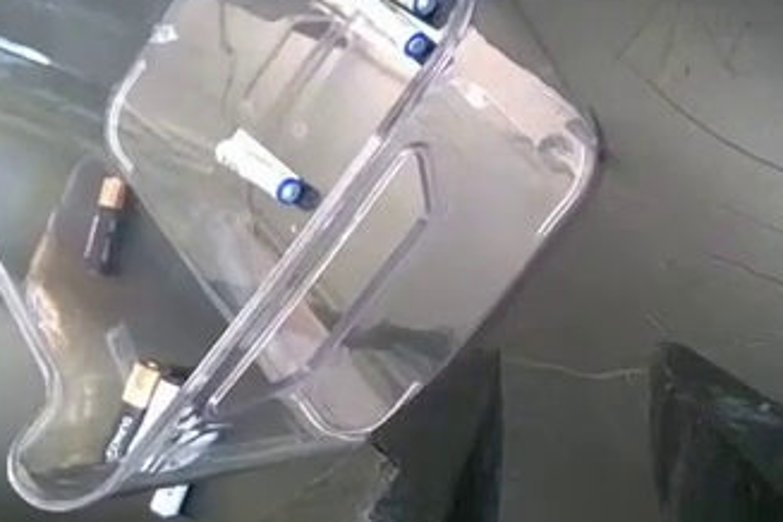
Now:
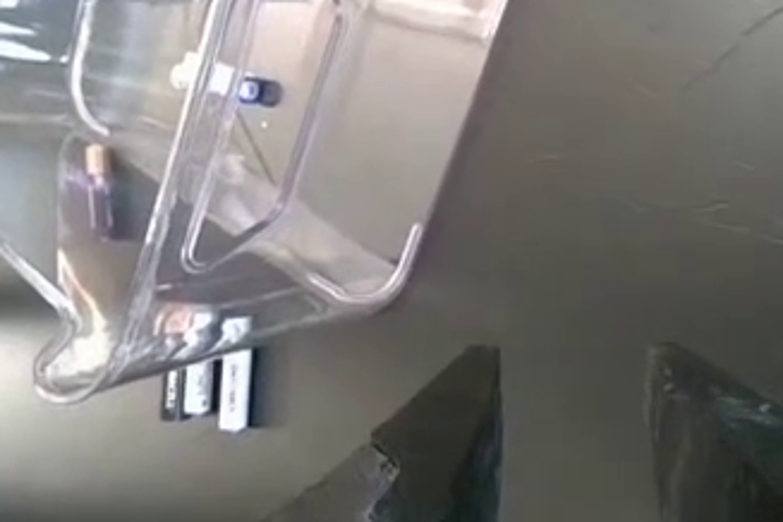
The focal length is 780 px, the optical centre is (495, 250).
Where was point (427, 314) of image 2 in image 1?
hidden
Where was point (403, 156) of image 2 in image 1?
[422, 309]
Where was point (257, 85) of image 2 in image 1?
[298, 184]
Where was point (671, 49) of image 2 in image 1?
[707, 310]
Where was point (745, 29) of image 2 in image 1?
[781, 320]
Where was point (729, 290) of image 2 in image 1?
out of view
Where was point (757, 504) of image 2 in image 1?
on the gripper
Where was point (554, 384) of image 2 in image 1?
out of view
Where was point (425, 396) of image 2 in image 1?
on the gripper
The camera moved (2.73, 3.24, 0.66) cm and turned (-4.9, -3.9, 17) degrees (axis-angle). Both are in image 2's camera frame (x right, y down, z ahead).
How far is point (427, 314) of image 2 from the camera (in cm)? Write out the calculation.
Match in image 1: hidden, so can't triangulate
Estimated depth ~ 25.6 cm
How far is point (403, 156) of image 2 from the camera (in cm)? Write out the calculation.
Match in image 1: (422, 309)
Lens distortion: small
Without the rotation = (422, 309) rotated by (4.9, 3.9, -17) degrees = (485, 254)
Parallax in y = 254 - 156 = 98 px
Pixels from centre = 254 - 250 = 4 px
Depth = (focal length * move down - pixels from centre * move ahead) / parallax = (780 * 3.24 - 4 * 0.66) / 98 = (2527.2 - 2.64) / 98 = 2524.56 / 98 = 25.8 cm
